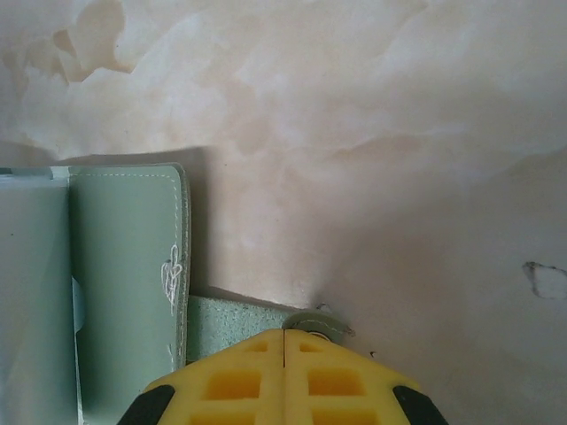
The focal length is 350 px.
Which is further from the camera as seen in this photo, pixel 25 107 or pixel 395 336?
pixel 25 107

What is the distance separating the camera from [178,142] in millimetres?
113

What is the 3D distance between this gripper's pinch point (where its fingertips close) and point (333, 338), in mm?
13

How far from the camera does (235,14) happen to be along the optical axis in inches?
3.94

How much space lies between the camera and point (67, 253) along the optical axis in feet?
0.40

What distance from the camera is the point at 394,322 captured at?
0.09m

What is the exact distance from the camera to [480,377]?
3.18 inches

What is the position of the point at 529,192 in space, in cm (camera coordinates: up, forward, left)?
(0.5, 7.3, -5.2)

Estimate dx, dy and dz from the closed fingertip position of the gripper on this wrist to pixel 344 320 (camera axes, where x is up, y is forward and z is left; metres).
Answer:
(0.007, 0.001, -0.016)

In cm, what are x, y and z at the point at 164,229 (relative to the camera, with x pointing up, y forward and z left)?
(-0.4, 10.6, 3.6)

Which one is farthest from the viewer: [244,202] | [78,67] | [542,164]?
[78,67]

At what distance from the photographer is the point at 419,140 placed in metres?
0.08

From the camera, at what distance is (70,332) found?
122mm

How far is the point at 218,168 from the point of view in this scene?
0.353ft

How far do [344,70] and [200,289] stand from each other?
0.261 feet

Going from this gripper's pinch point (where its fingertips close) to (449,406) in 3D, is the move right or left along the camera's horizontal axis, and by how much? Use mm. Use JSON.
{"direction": "right", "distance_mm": 40}

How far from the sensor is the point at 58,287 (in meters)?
0.12

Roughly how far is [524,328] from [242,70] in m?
0.10

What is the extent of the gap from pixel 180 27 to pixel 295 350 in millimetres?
101

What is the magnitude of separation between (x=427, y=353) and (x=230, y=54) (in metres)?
0.10

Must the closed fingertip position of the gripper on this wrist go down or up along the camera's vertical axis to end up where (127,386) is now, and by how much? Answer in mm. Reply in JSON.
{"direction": "down", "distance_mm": 22}

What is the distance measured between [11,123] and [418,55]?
170 mm

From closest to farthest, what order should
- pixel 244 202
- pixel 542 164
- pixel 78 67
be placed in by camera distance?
pixel 542 164 < pixel 244 202 < pixel 78 67

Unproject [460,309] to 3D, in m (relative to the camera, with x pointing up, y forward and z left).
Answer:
(-0.022, 0.081, -0.041)

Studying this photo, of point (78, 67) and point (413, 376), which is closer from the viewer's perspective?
point (413, 376)

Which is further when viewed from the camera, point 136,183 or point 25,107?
point 25,107

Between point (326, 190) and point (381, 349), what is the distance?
0.144 feet
